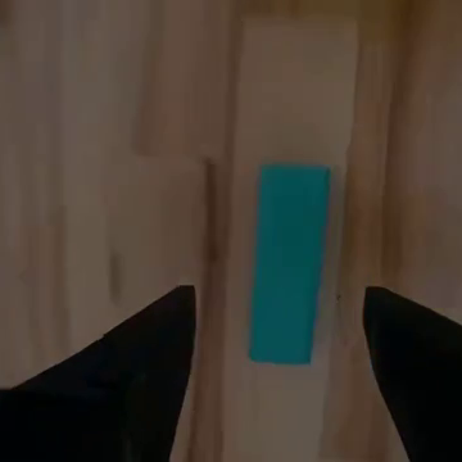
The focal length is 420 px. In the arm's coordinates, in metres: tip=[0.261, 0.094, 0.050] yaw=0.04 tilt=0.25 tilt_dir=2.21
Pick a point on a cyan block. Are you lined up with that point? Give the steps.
Cyan block: at (289, 262)
Where the gripper would land: (289, 267)
Error right in the picture ≈ 0.000 m
Error up in the picture ≈ 0.002 m
Picture right, in the arm's axes = (cos(yaw), sin(yaw)) = (cos(0.04), sin(0.04)) = (0.999, 0.040)
Picture up, in the arm's axes = (-sin(yaw), cos(yaw)) = (-0.040, 0.999)
Move = error right × picture right + error up × picture up = 0.000 × (0.999, 0.040) + 0.002 × (-0.040, 0.999) = (0.000, 0.002) m
Target = tip + move = (0.261, 0.094) + (0.000, 0.002) = (0.261, 0.096) m
Distance to move = √(0.000² + 0.002²) = 0.002 m
Lined up (within 0.02 m)? 0.002 < 0.02, so yes
